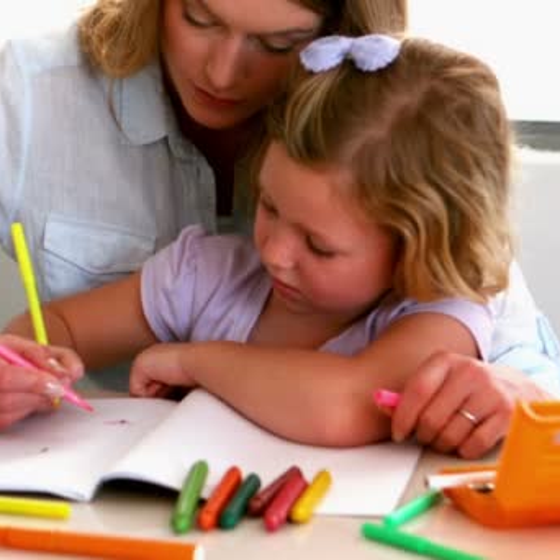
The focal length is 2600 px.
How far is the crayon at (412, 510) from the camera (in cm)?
194.0
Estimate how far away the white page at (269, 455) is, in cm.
204.8
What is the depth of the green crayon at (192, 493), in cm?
193.3
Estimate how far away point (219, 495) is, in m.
1.93
